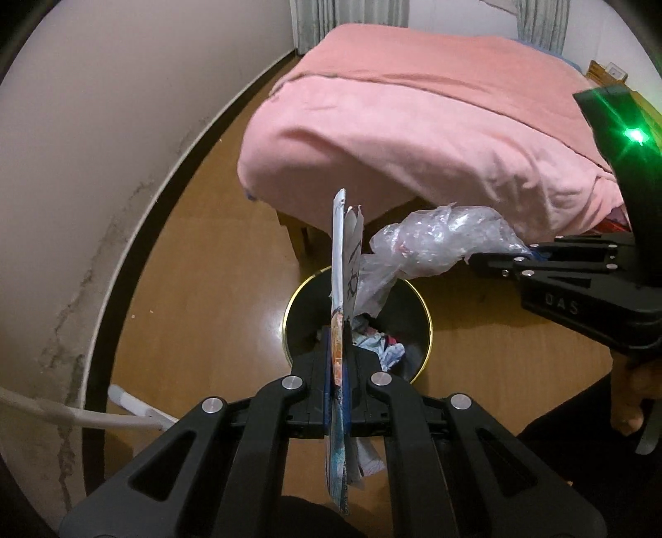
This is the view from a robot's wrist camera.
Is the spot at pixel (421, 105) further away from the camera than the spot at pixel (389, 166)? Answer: Yes
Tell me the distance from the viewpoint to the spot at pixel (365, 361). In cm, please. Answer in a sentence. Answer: As far as I can tell, the spot at pixel (365, 361) is 9.1cm from the camera.
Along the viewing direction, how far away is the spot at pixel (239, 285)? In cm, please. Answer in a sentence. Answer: The spot at pixel (239, 285) sits 70.8cm from the camera.
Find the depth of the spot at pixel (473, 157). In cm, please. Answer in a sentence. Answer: The camera is separated from the spot at pixel (473, 157) by 32.1cm.
